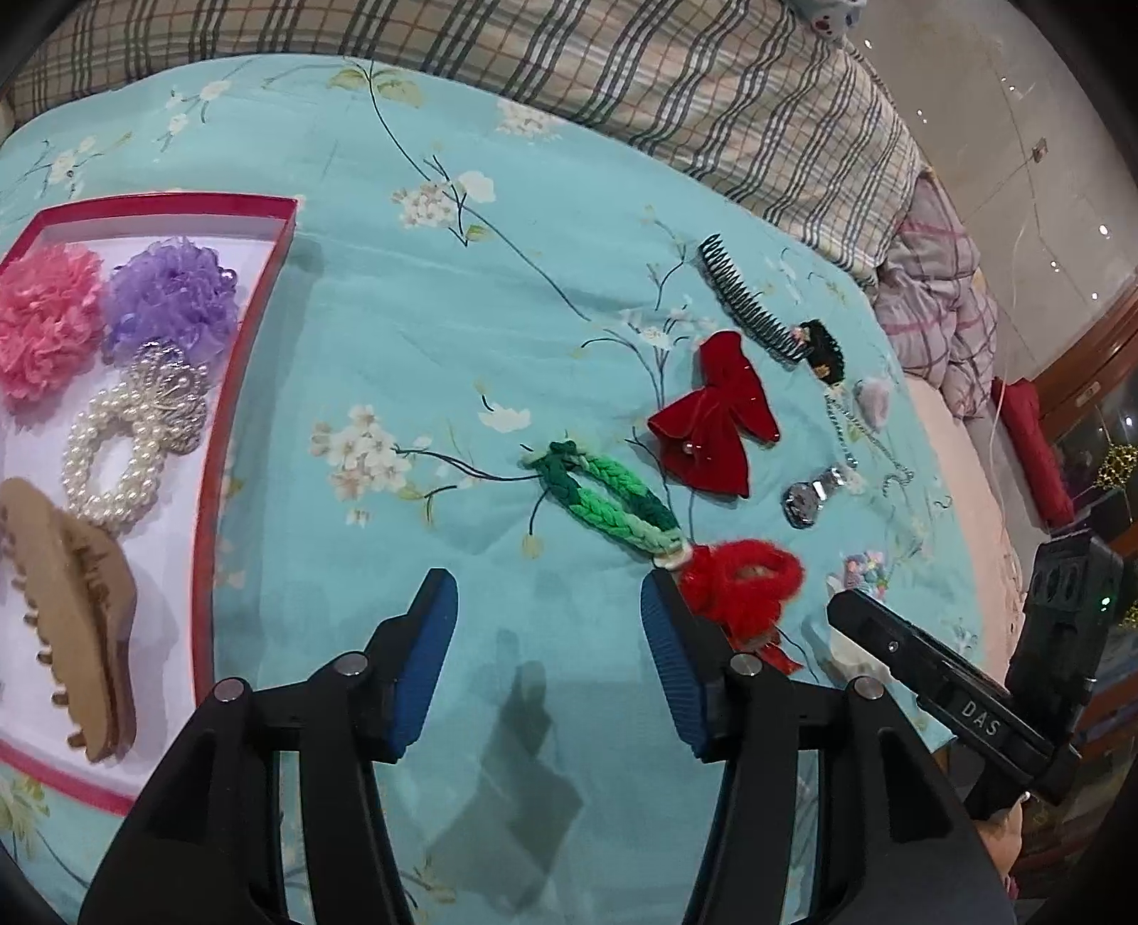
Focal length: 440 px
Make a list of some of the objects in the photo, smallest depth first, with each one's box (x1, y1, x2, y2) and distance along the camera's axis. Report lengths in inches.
red fuzzy hair tie: [679, 539, 804, 675]; 7.4 in
green braided bracelet: [526, 440, 684, 557]; 8.2 in
red velvet bow: [647, 331, 780, 497]; 9.1 in
black hair comb: [698, 234, 806, 366]; 12.6 in
silver chain necklace: [825, 391, 915, 496]; 14.3 in

